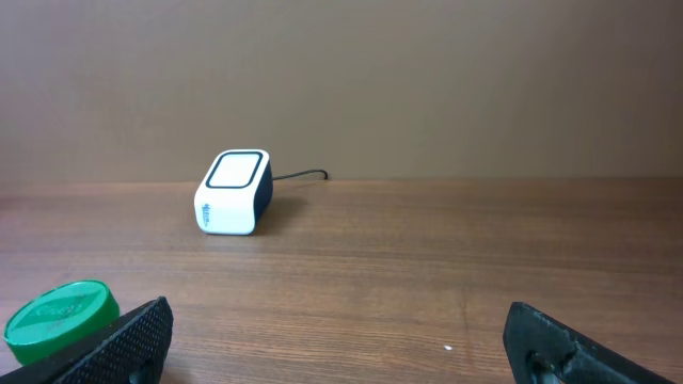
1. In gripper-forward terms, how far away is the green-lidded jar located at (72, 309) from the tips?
About 120 mm
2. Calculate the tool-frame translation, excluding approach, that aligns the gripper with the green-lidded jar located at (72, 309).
197 mm left, 114 mm down
